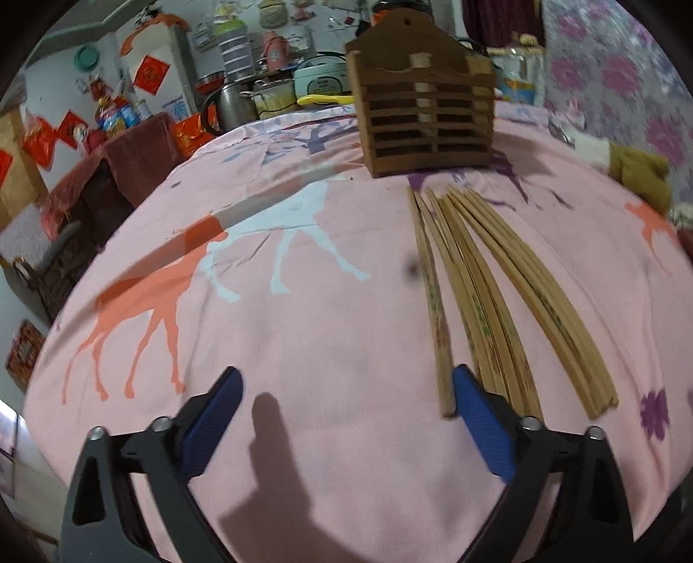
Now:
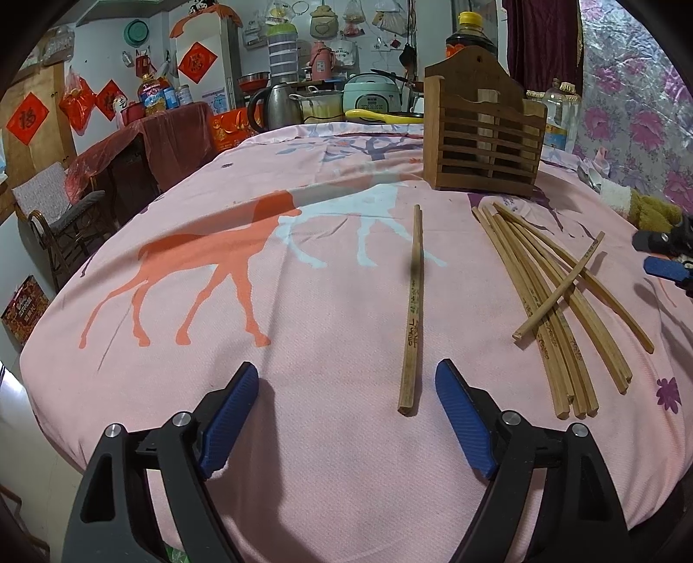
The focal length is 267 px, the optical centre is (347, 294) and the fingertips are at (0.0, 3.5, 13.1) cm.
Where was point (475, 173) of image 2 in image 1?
[418, 150]
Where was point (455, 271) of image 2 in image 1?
[378, 283]
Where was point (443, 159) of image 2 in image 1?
[376, 142]
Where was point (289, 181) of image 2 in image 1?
[224, 197]
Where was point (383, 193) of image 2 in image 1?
[313, 195]
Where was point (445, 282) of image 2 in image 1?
[363, 300]
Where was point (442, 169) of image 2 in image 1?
[377, 154]
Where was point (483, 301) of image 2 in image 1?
[406, 320]
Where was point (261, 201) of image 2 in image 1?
[188, 231]
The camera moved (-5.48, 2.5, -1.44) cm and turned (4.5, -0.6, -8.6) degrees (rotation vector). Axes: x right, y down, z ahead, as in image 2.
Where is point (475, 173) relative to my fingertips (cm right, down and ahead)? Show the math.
Match in image 1: (418, 150)
Lens distortion: too large to triangulate
Estimated depth ≈ 26.2 cm
Right of the camera ≈ 14.9 cm
Down from the camera ≈ -14.2 cm
Offset = (right, down, depth) − fingertips = (14.9, -14.2, 26.2) − (0.0, 3.5, 13.1) = (14.9, -17.7, 13.1) cm
Is that point where the fingertips would close? no
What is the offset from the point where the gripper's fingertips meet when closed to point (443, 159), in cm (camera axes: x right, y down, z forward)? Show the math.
Match in image 1: (376, 142)
Lens distortion: too large to triangulate
Estimated depth ≈ 25.1 cm
Right of the camera ≈ 10.5 cm
Down from the camera ≈ -14.8 cm
Offset = (right, down, depth) − fingertips = (10.5, -14.8, 25.1) − (0.0, 3.5, 13.1) = (10.5, -18.3, 12.0) cm
Is that point where the fingertips would close? no
